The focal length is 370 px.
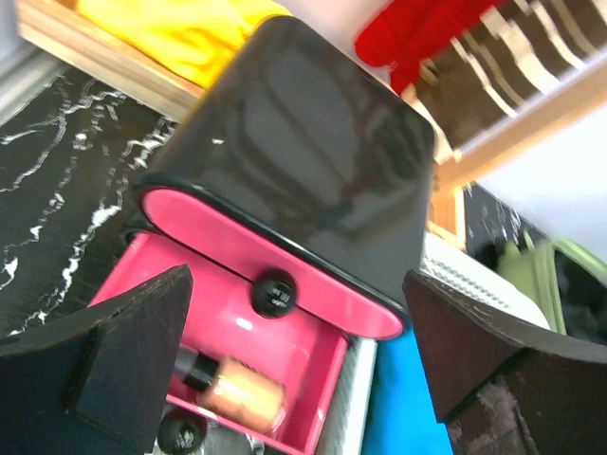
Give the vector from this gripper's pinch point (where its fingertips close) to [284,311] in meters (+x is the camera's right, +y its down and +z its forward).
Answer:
(-0.010, 0.027, 0.065)

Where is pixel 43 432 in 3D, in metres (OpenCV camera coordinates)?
(-0.046, 0.036, 0.065)

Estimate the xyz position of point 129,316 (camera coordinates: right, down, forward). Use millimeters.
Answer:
(-44, 22, 93)

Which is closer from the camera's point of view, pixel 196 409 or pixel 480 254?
pixel 196 409

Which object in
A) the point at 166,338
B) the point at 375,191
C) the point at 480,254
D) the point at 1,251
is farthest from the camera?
the point at 480,254

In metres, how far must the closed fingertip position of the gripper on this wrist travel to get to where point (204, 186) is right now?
0.08

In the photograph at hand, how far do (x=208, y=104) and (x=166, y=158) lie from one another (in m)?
0.05

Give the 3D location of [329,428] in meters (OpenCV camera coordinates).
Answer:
(0.018, 0.147, 0.272)

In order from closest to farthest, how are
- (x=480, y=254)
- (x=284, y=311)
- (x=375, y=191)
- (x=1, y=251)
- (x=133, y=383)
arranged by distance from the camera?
(x=133, y=383) < (x=284, y=311) < (x=375, y=191) < (x=1, y=251) < (x=480, y=254)

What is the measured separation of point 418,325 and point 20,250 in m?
0.31

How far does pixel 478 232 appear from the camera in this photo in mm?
640

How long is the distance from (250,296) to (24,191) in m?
0.24

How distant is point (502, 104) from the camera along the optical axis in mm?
360

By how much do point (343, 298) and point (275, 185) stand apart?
0.08m

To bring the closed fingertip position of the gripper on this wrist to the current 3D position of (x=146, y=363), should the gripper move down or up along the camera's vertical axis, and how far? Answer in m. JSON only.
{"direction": "down", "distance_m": 0.018}

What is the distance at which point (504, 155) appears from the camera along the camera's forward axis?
1.589 ft

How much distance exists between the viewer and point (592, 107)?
404 mm

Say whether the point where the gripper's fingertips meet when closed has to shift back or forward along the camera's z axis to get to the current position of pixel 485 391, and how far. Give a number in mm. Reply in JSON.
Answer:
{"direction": "back", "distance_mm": 64}

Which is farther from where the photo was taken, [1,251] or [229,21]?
[229,21]

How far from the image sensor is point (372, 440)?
287 mm

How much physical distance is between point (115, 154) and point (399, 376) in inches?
13.33

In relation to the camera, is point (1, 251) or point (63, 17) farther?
point (63, 17)

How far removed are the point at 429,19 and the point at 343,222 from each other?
346 millimetres

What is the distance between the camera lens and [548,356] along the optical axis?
65mm

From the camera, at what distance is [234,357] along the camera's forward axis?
0.27 m

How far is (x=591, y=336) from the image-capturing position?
64.8 cm

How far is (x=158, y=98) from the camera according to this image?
15.38 inches
